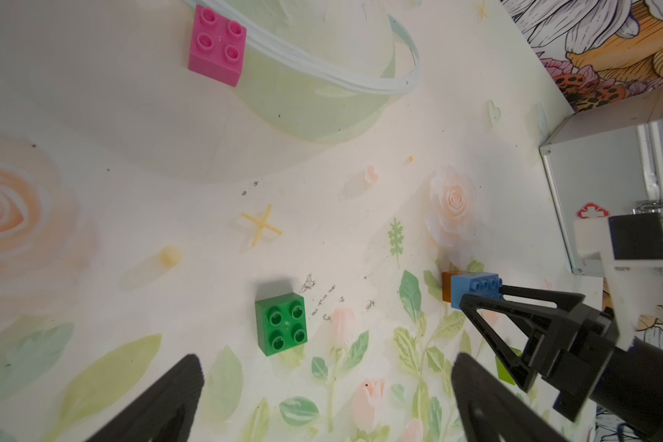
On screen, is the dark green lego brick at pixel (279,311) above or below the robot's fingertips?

above

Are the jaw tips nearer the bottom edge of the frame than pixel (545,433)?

no

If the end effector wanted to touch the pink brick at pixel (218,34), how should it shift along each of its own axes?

left by 72 mm, up by 115 mm and forward by 139 mm

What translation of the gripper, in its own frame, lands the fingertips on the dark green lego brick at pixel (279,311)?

left by 34 mm, down by 43 mm and forward by 71 mm

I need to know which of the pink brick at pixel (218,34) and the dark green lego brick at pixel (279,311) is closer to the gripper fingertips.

the dark green lego brick

